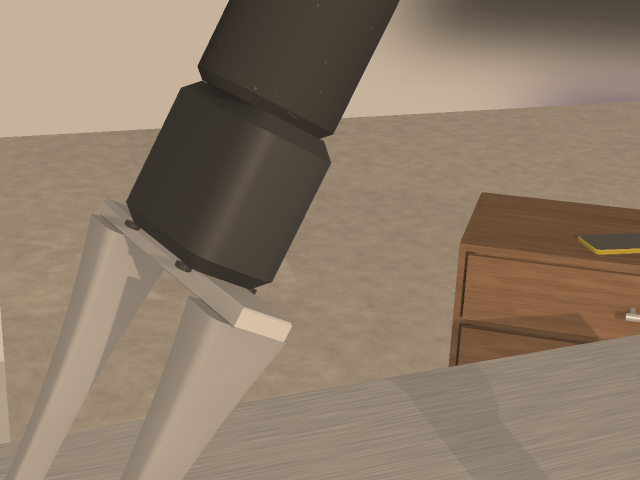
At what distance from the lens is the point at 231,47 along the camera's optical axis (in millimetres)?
268

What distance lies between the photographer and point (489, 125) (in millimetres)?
5030

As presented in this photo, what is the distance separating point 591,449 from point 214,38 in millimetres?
757

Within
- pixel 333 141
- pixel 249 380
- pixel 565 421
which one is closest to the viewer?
pixel 249 380

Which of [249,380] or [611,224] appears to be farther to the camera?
[611,224]

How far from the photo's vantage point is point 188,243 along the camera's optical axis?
0.26 m

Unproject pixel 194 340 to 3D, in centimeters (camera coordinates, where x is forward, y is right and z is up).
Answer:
(25.5, -3.2, -2.6)

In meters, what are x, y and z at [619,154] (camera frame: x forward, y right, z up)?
(4.552, 1.381, 0.394)

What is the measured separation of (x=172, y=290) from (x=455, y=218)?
3.896 feet

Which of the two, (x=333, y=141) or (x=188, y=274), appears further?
(x=333, y=141)

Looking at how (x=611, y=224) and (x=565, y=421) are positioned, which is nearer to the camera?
(x=565, y=421)

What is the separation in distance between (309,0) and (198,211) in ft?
0.21

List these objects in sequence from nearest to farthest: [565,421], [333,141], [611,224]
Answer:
[565,421] < [611,224] < [333,141]

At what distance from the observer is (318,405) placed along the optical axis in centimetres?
98.9

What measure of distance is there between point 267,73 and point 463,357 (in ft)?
4.27

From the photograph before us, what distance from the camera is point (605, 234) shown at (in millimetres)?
1521

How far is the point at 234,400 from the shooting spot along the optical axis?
26.6 centimetres

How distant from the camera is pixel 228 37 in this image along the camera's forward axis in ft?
0.88

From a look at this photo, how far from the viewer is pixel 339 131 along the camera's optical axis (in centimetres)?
477.6

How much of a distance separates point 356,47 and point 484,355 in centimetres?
128.6

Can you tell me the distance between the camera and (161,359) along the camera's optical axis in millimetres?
2403

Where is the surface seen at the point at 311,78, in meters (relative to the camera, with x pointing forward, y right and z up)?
(0.266, -0.002, 0.044)

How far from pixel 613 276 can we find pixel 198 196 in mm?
1243
